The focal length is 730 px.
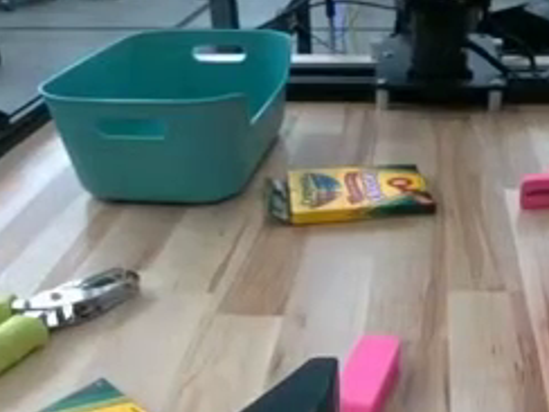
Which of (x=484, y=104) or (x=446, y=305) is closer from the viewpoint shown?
(x=446, y=305)

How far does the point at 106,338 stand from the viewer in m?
0.421

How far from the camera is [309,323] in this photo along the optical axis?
1.357 ft

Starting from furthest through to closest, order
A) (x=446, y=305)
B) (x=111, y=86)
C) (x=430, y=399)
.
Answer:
(x=111, y=86), (x=446, y=305), (x=430, y=399)

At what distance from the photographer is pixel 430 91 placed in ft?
2.478

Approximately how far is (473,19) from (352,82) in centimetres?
15.1

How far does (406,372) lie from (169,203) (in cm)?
27.8

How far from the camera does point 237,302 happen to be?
44.4cm

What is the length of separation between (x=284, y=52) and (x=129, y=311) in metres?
0.342

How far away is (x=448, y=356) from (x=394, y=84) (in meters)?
0.444

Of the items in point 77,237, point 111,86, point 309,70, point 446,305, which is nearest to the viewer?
point 446,305

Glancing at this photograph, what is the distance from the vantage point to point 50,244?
537 mm

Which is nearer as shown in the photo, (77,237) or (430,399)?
(430,399)

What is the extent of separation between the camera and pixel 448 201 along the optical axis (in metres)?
0.551

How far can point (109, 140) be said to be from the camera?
570 mm

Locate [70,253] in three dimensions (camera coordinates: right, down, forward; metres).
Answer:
(-0.136, 0.034, 0.523)

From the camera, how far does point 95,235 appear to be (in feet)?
1.791

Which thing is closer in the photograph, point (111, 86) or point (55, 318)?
point (55, 318)

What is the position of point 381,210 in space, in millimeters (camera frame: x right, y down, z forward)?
(79, 4, 530)

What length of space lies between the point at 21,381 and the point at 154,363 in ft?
0.219

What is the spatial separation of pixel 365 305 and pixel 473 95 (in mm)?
403

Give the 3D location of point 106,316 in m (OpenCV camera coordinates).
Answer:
(-0.097, 0.066, 0.445)

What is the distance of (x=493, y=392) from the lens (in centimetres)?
34.2
